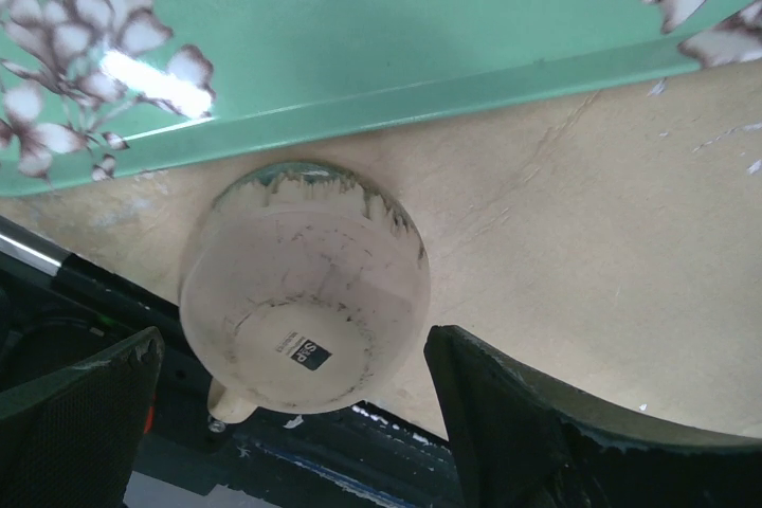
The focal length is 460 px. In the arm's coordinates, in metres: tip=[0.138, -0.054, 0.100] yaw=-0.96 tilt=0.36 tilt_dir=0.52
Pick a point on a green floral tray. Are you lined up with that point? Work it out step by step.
Green floral tray: at (42, 95)
Where the gripper would land: (304, 335)
Offset right in the picture ≈ -0.110 m
Offset up in the picture ≈ 0.064 m
Picture right, in the arm's axes = (cos(yaw), sin(yaw)) = (cos(-0.96), sin(-0.96)) = (0.574, -0.819)
Picture up, in the arm's axes = (-sin(yaw), cos(yaw)) = (0.819, 0.574)
Move = offset right × picture right + offset up × picture up = -0.110 × (0.574, -0.819) + 0.064 × (0.819, 0.574) = (-0.011, 0.127) m
New position = tip + move = (0.138, -0.054) + (-0.011, 0.127) = (0.127, 0.073) m
Distance to move = √((-0.011)² + 0.127²) = 0.127 m
Lined up (within 0.02 m)? 0.127 ≥ 0.02, so no
